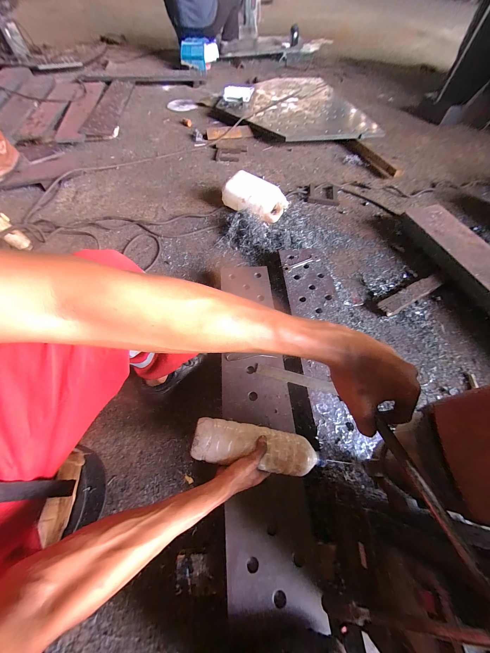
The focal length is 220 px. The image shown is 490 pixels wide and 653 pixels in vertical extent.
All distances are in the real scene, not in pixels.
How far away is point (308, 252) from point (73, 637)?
1252 mm

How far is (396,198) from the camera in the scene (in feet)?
4.097

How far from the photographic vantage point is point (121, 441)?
2.161 feet

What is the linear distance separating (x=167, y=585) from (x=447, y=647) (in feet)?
1.737

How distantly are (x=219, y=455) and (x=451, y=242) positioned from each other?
4.041ft

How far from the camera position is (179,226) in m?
1.132

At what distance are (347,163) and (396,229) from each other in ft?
2.132

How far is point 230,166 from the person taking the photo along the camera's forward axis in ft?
4.644

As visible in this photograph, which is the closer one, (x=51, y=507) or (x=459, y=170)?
(x=51, y=507)

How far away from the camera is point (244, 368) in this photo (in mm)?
688

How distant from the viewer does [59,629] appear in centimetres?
23.5

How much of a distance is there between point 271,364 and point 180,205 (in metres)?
1.058

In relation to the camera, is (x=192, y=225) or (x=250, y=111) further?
(x=250, y=111)

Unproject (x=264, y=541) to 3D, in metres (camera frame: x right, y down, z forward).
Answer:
(0.044, 0.479, 0.493)

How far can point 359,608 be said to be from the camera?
30.6 cm

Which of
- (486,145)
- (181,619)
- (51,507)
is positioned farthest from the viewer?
(486,145)

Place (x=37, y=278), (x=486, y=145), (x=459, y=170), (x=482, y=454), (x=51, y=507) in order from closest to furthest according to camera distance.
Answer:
(x=37, y=278), (x=482, y=454), (x=51, y=507), (x=459, y=170), (x=486, y=145)

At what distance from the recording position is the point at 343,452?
1.884ft

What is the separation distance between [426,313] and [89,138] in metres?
2.327

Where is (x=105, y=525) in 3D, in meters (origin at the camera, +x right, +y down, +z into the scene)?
(-0.199, 0.284, 0.316)

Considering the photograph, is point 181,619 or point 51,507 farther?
point 181,619

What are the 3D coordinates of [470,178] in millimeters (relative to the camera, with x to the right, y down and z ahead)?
(1375, -900, 1349)

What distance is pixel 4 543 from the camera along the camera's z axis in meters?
0.313
